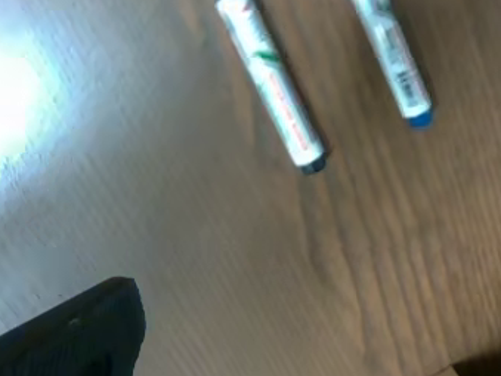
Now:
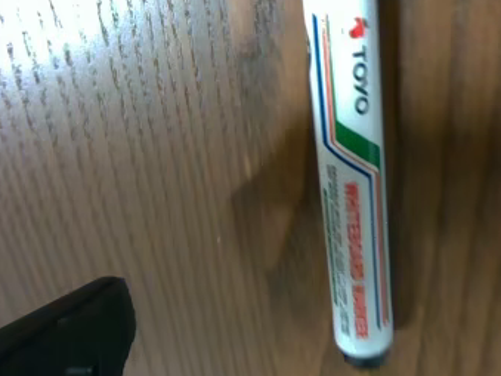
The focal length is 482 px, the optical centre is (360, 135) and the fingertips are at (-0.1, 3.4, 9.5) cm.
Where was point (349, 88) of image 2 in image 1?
[251, 33]
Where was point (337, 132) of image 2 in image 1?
[253, 55]
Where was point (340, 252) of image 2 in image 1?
[277, 111]
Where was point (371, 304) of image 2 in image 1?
[303, 130]
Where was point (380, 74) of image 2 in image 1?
[264, 24]
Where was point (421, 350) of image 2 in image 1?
[346, 164]
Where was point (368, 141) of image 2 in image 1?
[268, 53]
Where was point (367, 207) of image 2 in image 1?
[281, 82]
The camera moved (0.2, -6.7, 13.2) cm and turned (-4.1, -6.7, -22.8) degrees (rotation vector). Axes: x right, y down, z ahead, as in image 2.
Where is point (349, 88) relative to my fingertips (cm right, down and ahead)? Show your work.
Same point in image 1: (251, 33)
Lens distortion: small
Without the rotation = (251, 33) rotated by (4.1, 6.7, 22.8) degrees = (361, -25)
Parallax in y = -25 − 88 = -113 px
Pixels from centre = -25 − 135 = -160 px
Depth = (focal length × move down − pixels from centre × move ahead) / parallax = (482 × (-6.7) − (-160) × 13.2) / (-113) = (-3229.4 − (-2112)) / (-113) = -1117.4 / (-113) = 9.9 cm
Right of the camera = (x − centre x) × depth / focal length = (349 − 360) × 9.9 / 482 = -0.2 cm
Down from the camera = (y − centre y) × depth / focal length = (88 − 135) × 9.9 / 482 = -1.0 cm
Offset = (right, down, depth) − fingertips = (-0.2, -1.0, 9.9) − (-0.1, 3.4, 9.5) = (-0.1, -4.4, 0.4) cm
Would the fingertips close on that exact spot? no
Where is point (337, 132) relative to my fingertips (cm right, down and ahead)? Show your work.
Same point in image 1: (253, 55)
Lens distortion: small
Without the rotation = (253, 55) rotated by (4.1, 6.7, 22.8) degrees = (354, -3)
Parallax in y = -3 − 132 = -135 px
Pixels from centre = -3 − 135 = -138 px
Depth = (focal length × move down − pixels from centre × move ahead) / parallax = (482 × (-6.7) − (-138) × 13.2) / (-135) = (-3229.4 − (-1821.6)) / (-135) = -1407.8 / (-135) = 10.4 cm
Right of the camera = (x − centre x) × depth / focal length = (337 − 360) × 10.4 / 482 = -0.5 cm
Down from the camera = (y − centre y) × depth / focal length = (132 − 135) × 10.4 / 482 = -0.1 cm
Offset = (right, down, depth) − fingertips = (-0.5, -0.1, 10.4) − (-0.1, 3.4, 9.5) = (-0.4, -3.5, 0.9) cm
Would the fingertips close on that exact spot? no
